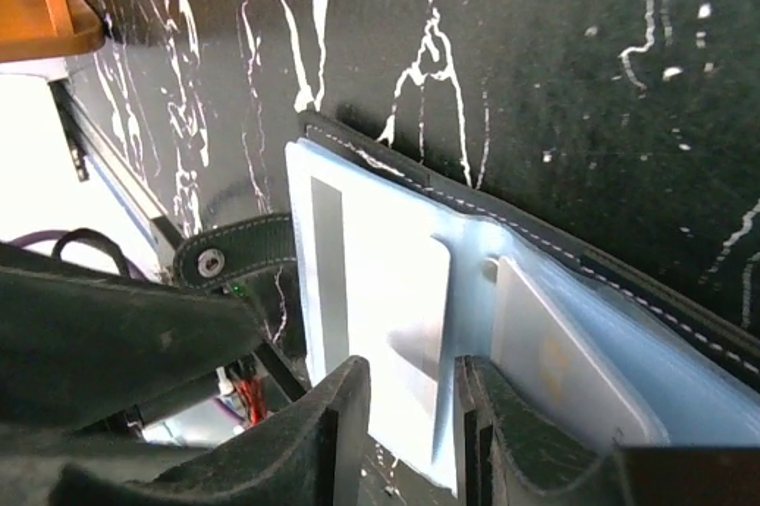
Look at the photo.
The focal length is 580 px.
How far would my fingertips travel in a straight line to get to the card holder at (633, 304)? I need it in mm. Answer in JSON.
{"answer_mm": 64}

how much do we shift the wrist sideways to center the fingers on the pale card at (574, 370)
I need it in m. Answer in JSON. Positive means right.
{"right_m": 0.032}

